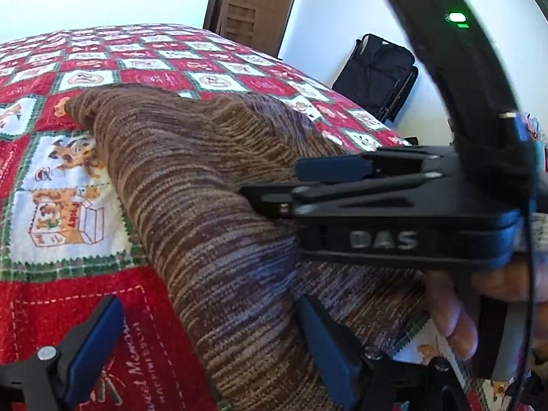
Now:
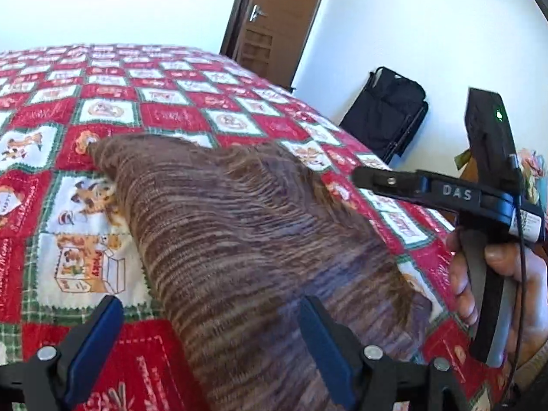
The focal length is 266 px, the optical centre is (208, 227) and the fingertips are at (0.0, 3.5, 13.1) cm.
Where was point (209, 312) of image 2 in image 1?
[200, 237]
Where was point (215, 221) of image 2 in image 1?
[201, 158]
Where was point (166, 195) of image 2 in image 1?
[148, 128]
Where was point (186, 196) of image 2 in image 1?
[169, 132]
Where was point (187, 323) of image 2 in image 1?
[173, 254]
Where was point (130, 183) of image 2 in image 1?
[109, 121]
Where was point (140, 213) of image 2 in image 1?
[119, 147]
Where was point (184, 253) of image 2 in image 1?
[170, 179]
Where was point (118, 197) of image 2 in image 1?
[98, 144]
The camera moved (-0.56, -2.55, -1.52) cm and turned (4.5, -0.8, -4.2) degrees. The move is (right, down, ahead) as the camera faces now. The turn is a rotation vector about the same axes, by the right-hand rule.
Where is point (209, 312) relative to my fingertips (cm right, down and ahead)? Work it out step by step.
Same point in image 1: (200, 237)
Lens distortion: small
Without the rotation = (200, 237) rotated by (-4.5, 0.8, 4.2) degrees = (202, 258)
Parallax in y = 258 - 312 = -54 px
Pixels from centre = 258 - 227 = 31 px
Depth = (focal length · move down - pixels from centre · move ahead) / parallax = (266 · (-2.55) - 31 · (-1.52)) / (-54) = (-678.3 - (-47.12)) / (-54) = -631.18 / (-54) = 11.7 cm
Right of the camera ≈ 0.0 cm
Down from the camera ≈ 3.9 cm
Offset = (right, down, depth) - fingertips = (0.0, 3.9, 11.7) - (0.0, 3.5, 13.1) = (0.0, 0.4, -1.4) cm
Would the fingertips close on that exact spot? yes
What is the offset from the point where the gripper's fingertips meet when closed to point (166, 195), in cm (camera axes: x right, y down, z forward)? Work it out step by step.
Same point in image 1: (148, 128)
Lens distortion: too large to triangulate
Depth by eye ≈ 17.3 cm
Right of the camera = (x - centre x) · depth / focal length = (166 - 208) · 17.3 / 266 = -2.7 cm
Down from the camera = (y - centre y) · depth / focal length = (195 - 227) · 17.3 / 266 = -2.1 cm
Offset = (right, down, depth) - fingertips = (-2.7, -2.1, 17.3) - (0.0, 3.5, 13.1) = (-2.7, -5.6, 4.2) cm
Would the fingertips close on that exact spot? no
